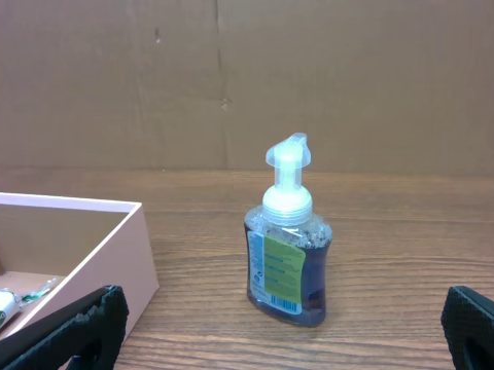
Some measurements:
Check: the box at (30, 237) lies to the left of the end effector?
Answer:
yep
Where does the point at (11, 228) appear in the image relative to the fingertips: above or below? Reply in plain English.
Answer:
The point at (11, 228) appears above the fingertips in the image.
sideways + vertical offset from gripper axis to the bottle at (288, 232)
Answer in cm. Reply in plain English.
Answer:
To center the bottle at (288, 232) on the tool axis, the gripper moves 1 cm to the right and 8 cm down.
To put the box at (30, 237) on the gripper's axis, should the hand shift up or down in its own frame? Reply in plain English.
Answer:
To aim directly at the box at (30, 237), the end effector must shift, in its own frame, down.
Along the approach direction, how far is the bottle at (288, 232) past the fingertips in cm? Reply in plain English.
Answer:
Along the tool axis, the bottle at (288, 232) sits beyond the tool tip by 16 cm.
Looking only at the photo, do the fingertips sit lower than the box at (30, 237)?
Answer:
Yep.
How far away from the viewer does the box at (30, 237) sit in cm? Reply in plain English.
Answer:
The range from the camera to the box at (30, 237) is 35 cm.
